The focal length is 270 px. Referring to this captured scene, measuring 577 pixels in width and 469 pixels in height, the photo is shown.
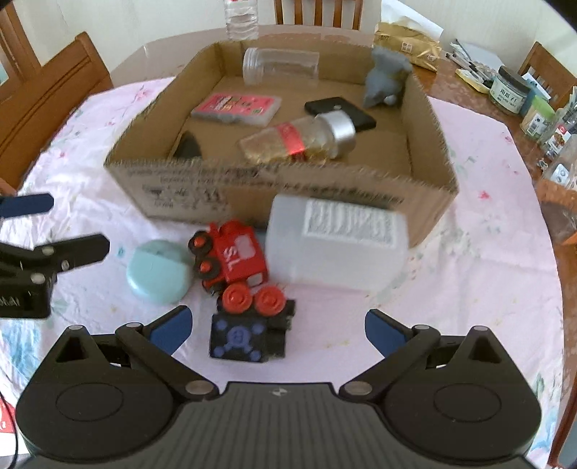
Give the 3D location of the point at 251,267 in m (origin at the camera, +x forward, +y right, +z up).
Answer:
(0.177, -0.019, -0.013)

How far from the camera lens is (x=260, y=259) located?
0.590 feet

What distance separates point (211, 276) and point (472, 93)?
0.528 meters

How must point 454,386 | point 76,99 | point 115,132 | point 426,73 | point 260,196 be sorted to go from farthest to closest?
point 76,99, point 426,73, point 115,132, point 260,196, point 454,386

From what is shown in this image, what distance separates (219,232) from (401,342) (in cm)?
14.5

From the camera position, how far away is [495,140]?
0.273 metres

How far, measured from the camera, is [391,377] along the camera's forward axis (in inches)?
2.34

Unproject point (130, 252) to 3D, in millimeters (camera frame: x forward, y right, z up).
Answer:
(218, -137, -5)

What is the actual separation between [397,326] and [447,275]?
0.433 ft

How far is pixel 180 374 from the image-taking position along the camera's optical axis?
0.060m

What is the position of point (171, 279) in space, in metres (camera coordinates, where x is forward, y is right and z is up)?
(0.185, -0.080, -0.023)

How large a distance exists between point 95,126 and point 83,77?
271 millimetres

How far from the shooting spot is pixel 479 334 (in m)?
0.071

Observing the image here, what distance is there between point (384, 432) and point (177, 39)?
75.9cm

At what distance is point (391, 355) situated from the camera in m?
0.070

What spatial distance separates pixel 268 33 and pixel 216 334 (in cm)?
58.5

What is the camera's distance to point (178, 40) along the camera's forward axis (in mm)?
471

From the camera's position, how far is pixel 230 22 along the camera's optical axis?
1.163ft

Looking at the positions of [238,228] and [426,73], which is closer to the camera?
[238,228]

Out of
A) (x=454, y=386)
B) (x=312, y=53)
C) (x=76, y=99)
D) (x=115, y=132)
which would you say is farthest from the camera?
(x=76, y=99)

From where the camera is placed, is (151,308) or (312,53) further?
(312,53)

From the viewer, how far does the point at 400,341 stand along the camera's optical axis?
0.310 feet

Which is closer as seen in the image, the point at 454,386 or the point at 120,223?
the point at 454,386
